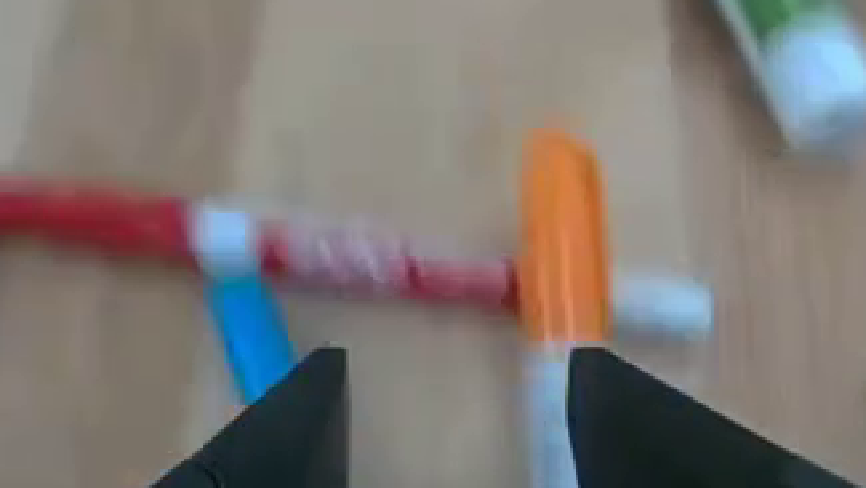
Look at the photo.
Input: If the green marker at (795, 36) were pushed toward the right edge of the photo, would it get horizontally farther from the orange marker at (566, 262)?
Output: yes
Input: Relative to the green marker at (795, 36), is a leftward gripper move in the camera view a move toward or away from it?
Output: away from
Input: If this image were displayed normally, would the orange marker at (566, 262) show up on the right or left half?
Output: right
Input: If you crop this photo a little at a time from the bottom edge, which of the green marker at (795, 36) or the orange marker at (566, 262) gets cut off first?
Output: the orange marker
